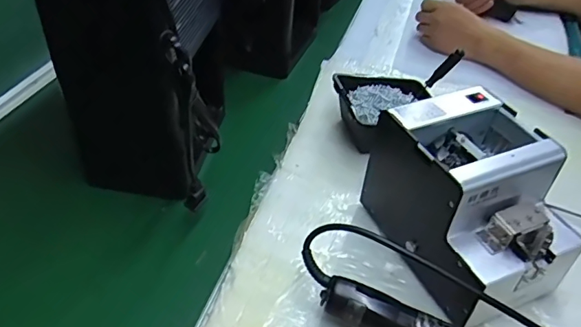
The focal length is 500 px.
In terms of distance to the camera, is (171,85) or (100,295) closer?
(171,85)

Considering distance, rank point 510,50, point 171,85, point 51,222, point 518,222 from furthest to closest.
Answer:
point 510,50, point 51,222, point 171,85, point 518,222

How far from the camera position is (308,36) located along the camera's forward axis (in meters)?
0.939

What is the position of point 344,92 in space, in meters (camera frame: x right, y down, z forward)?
(0.073, -0.097, 0.677)

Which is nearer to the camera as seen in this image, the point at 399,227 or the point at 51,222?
the point at 399,227

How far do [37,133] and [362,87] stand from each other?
453mm

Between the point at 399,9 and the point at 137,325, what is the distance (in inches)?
29.73

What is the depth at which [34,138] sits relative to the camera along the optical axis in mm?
674

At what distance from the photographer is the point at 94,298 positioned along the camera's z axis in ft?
2.366

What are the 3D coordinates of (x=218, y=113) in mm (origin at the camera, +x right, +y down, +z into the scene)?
(-104, -74, 723)

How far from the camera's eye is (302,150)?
0.667 metres

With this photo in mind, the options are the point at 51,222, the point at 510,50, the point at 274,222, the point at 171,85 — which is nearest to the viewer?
the point at 171,85

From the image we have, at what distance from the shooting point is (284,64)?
0.846 m

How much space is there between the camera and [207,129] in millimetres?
523

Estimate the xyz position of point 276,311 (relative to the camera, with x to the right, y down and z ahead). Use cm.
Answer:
(-1.3, 14.1, 48.1)

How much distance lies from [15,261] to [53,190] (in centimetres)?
11.6

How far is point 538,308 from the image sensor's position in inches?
19.94

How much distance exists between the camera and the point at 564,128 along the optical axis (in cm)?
75.4

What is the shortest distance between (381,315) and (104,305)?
44.8 cm

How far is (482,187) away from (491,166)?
0.81 inches

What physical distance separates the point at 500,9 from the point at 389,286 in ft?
2.301

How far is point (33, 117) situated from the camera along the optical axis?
26.13 inches

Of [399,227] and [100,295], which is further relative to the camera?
[100,295]
